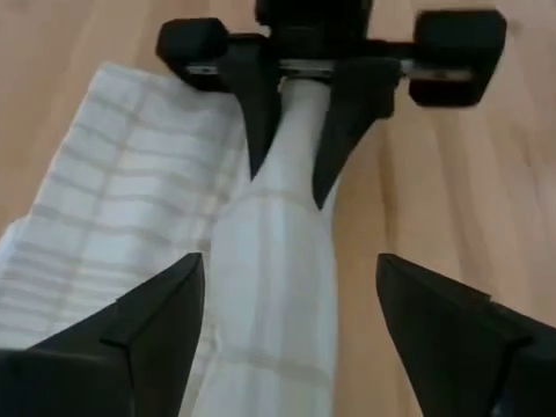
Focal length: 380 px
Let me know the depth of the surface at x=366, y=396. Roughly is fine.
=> The camera is 0.20 m from the surface at x=366, y=396.
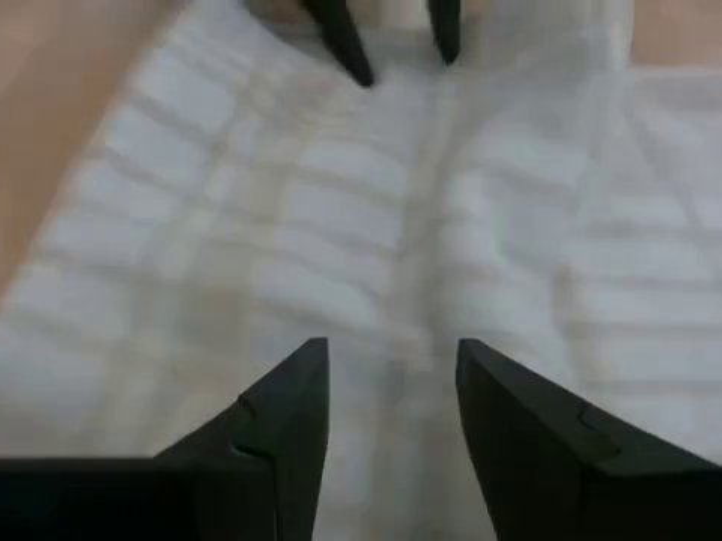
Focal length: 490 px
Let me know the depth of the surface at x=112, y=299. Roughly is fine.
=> The camera is 0.14 m from the surface at x=112, y=299.
